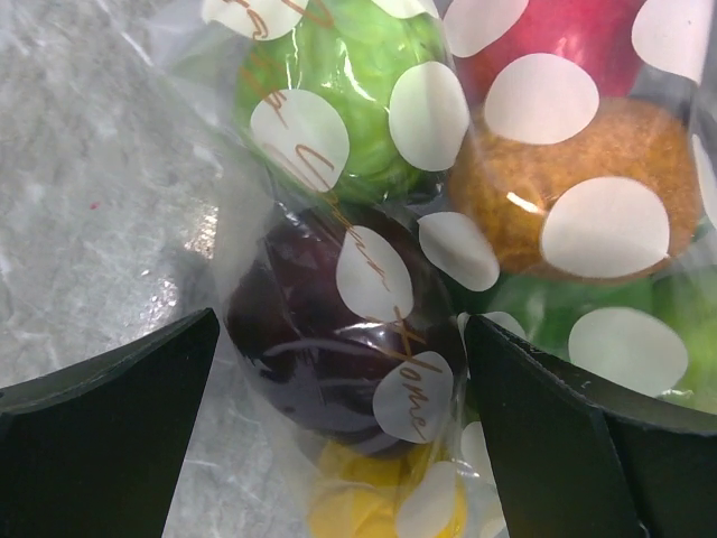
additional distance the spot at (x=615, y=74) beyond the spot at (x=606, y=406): 35 mm.
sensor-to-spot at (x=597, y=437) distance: 68 mm.
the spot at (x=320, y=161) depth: 124 mm.
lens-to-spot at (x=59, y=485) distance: 74 mm.
